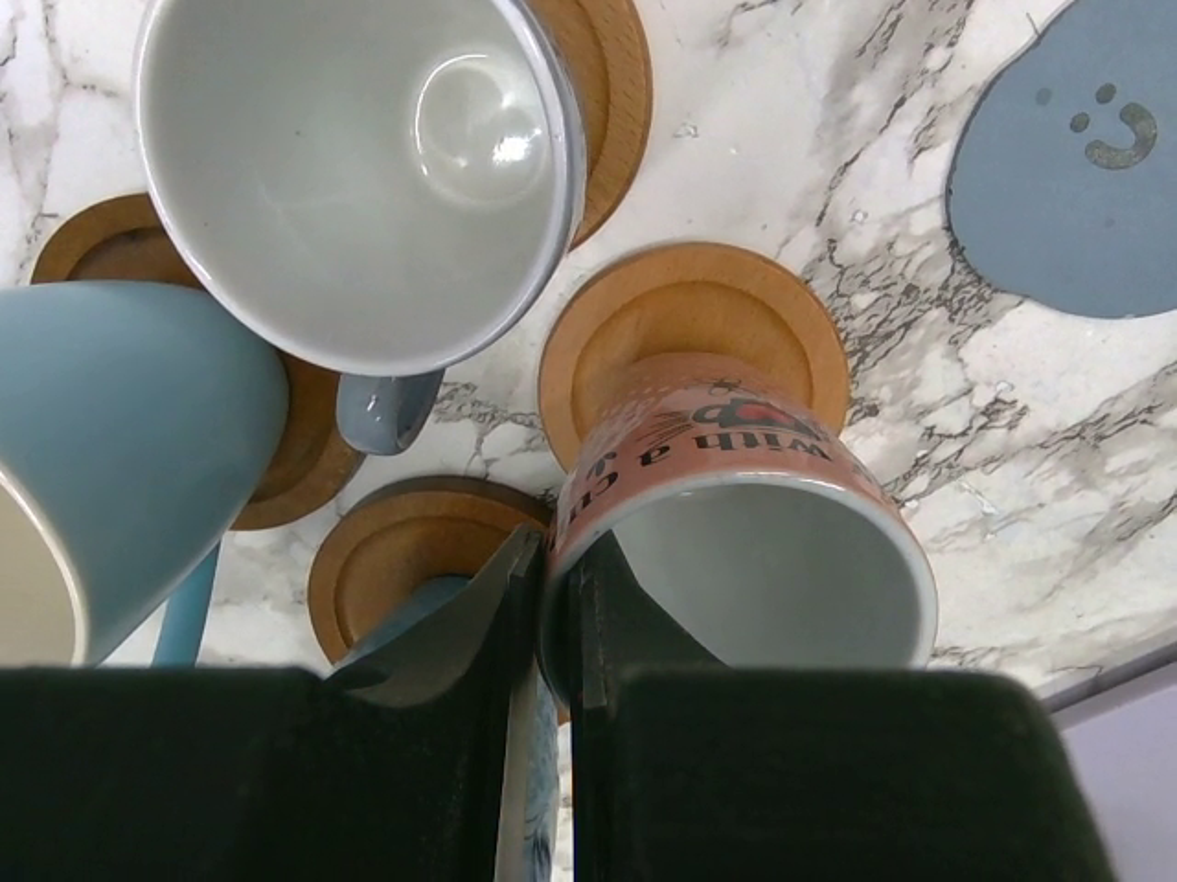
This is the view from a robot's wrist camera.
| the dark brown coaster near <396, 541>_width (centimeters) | 3.7 |
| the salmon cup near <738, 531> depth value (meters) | 0.178 |
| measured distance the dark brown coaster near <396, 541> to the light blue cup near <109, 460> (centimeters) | 11.0 |
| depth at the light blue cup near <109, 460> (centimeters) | 14.0 |
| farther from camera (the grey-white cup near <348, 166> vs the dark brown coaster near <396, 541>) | dark brown coaster |
